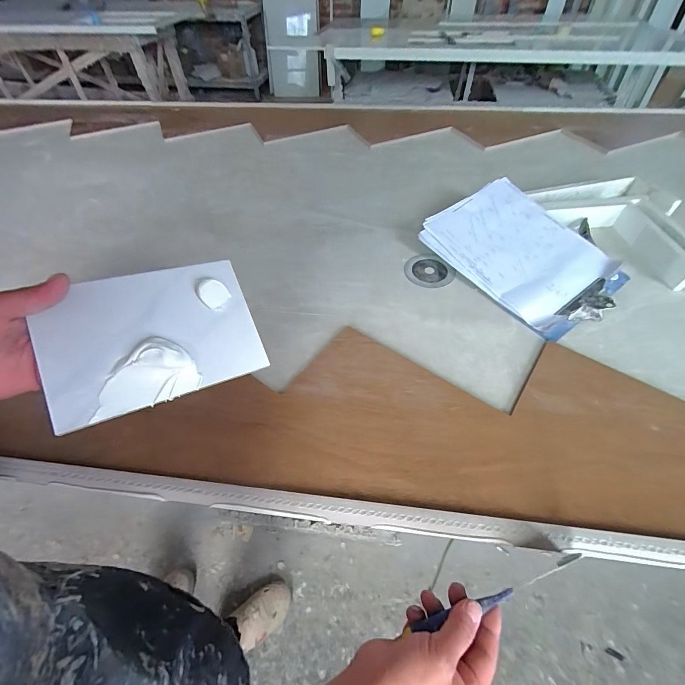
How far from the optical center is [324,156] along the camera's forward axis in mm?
1008

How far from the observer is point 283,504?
1.294 ft

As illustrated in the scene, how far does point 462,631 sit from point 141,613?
1.922 ft

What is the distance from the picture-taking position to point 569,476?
1.350 ft

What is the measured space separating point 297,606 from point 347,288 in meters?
1.06

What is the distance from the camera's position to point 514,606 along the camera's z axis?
1.00 meters

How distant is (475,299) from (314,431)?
1.222ft

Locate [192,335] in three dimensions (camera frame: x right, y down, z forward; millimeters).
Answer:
(-156, -7, 343)

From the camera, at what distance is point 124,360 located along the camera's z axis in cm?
30.7

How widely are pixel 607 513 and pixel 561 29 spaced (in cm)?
266.0

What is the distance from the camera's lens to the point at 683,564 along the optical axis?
345mm

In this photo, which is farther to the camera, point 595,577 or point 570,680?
point 595,577

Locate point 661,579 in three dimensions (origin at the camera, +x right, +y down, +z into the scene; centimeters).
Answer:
(97.0, 72.2, 100.7)

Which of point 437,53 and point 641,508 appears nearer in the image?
point 641,508

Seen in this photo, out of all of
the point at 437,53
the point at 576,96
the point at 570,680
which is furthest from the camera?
the point at 576,96

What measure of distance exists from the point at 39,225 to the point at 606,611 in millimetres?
1944

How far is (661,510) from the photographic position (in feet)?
1.25

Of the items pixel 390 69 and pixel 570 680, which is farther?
pixel 390 69

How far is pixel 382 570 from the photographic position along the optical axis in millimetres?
1097

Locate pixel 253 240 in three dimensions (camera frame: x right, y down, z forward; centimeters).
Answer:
(-20.4, -23.5, 75.8)

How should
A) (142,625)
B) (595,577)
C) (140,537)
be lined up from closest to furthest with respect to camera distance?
1. (142,625)
2. (595,577)
3. (140,537)

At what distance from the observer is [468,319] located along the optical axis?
58.0 cm

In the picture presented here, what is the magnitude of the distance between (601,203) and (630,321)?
0.28 meters
